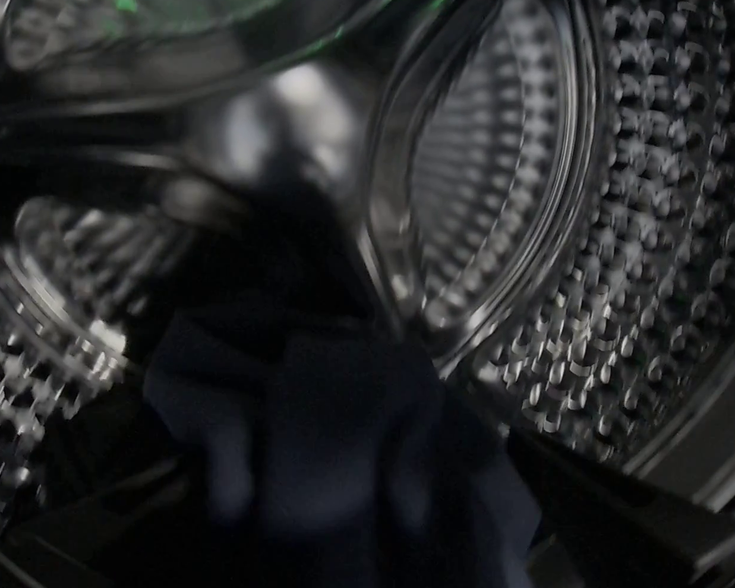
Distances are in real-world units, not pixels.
The segment joining the spot at pixel x=250, y=157 and the spot at pixel x=230, y=122 has a length of 2 centimeters.
The spot at pixel x=406, y=127 is farther from the camera than the spot at pixel x=341, y=38 by 4 centimeters.
The distance between the lens and the spot at pixel x=230, y=122 is 14 centimeters.
From the lens, the spot at pixel x=291, y=9 is about 11 centimeters away.
From where the picture was taken, the spot at pixel x=428, y=39 is about 14 centimeters away.
A straight line from the spot at pixel x=406, y=127 to the spot at pixel x=341, y=38 would be 6 centimeters long.
